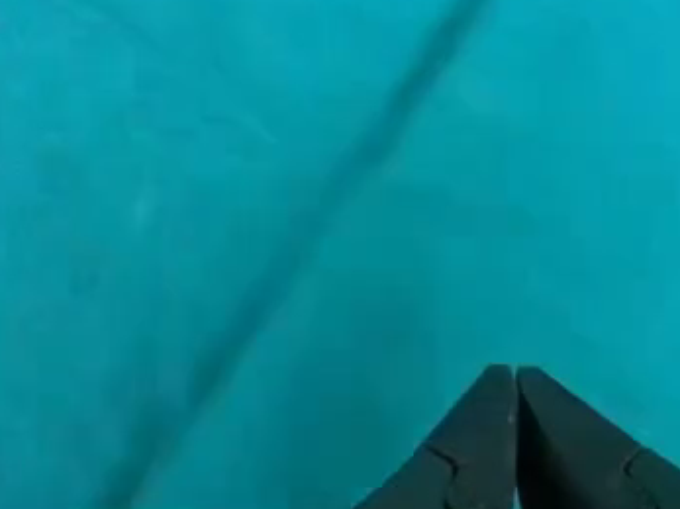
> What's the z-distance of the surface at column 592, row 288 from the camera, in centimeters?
Roughly 13.9 cm.
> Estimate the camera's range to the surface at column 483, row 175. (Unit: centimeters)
Roughly 14.3 cm from the viewpoint.
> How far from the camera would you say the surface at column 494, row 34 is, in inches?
I'd say 6.1 in.
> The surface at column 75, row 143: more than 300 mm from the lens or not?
No.
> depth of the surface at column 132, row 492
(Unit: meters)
Roughly 0.115 m from the viewpoint.
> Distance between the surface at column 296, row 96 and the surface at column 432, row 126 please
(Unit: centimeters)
~3.0 cm
